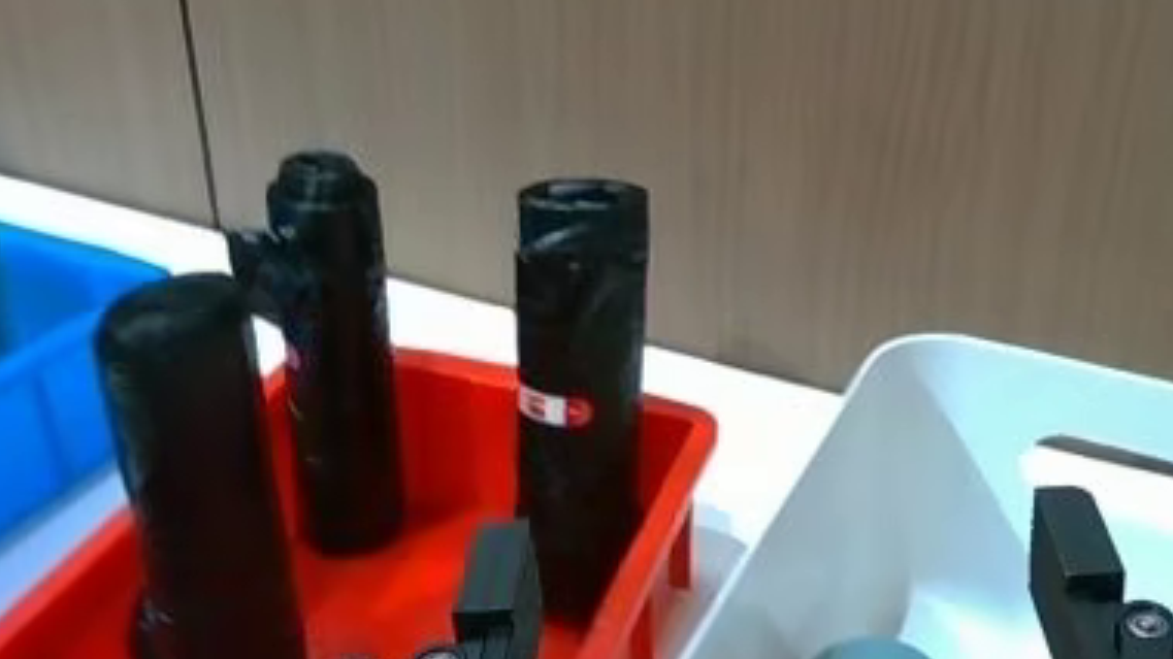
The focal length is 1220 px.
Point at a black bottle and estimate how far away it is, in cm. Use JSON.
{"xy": [586, 227], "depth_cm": 41.1}
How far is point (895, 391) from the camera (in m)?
0.443
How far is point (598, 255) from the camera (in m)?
0.413
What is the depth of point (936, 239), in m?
0.567
